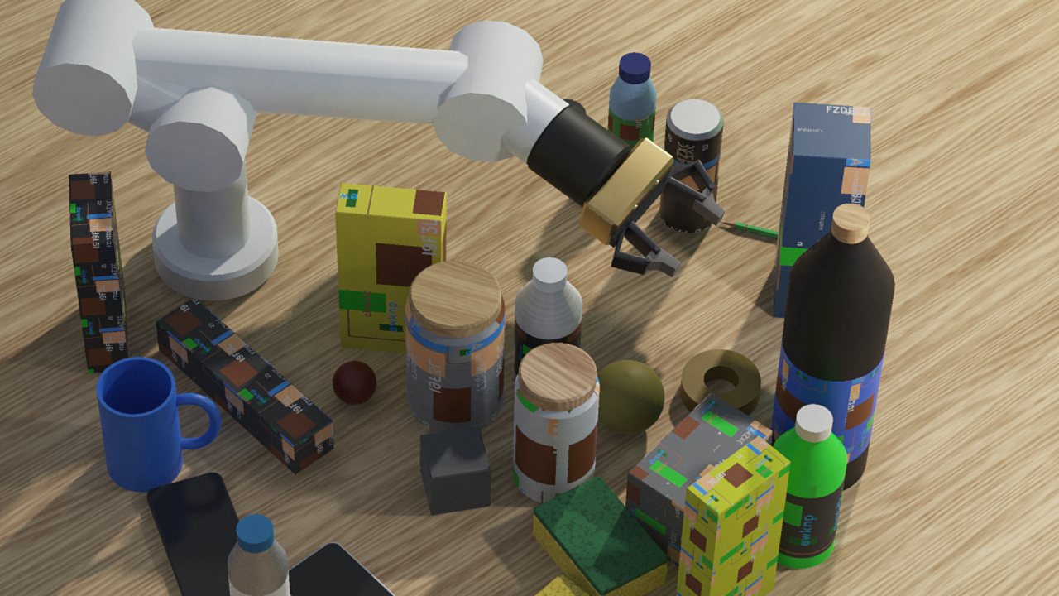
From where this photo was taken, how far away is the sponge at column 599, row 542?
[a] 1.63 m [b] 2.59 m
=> b
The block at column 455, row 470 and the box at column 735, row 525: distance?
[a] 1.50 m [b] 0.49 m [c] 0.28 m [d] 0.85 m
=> c
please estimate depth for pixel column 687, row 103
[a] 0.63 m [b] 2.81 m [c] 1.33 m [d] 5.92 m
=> b
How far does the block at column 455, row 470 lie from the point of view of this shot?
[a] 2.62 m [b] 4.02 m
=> a
